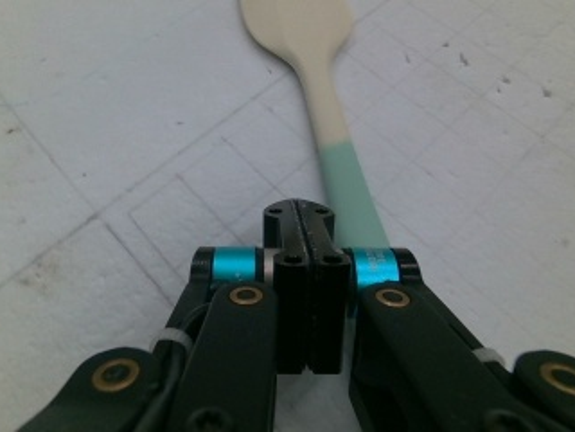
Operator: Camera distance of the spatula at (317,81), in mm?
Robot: 141 mm
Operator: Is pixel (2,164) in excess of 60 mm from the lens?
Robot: yes
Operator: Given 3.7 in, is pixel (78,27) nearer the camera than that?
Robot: no
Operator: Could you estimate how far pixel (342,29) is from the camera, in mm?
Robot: 153 mm
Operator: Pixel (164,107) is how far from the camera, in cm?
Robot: 13.3 cm
